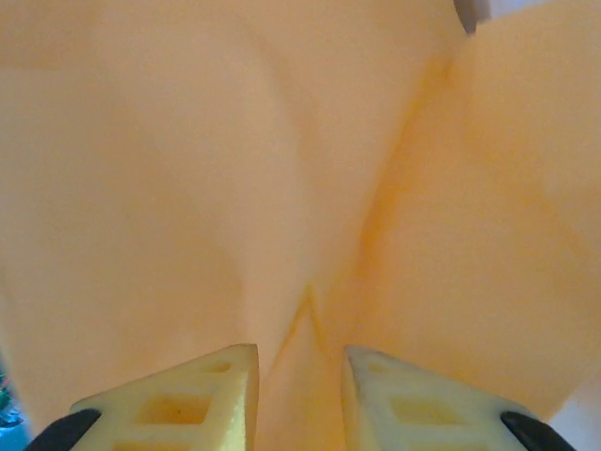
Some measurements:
Input: Range to point (381, 386)? (in mm)
Output: 73 millimetres
Input: Estimate the distance from the camera to point (360, 402). (in mm)
Output: 70 millimetres
Input: From this vantage point, how far off is point (378, 448)? (in mm)
Output: 58 millimetres
Input: Between point (171, 384) and point (378, 448), what's the distance? (in mm)
Output: 36 millimetres
Input: the depth at point (208, 401)? (in mm)
Output: 71 millimetres
Input: What's the camera's distance to point (356, 379)? (in mm)
Output: 76 millimetres
Input: Estimate, in the real 3D scene, the distance from point (527, 426) to point (381, 386). (in mm)
Output: 22 millimetres
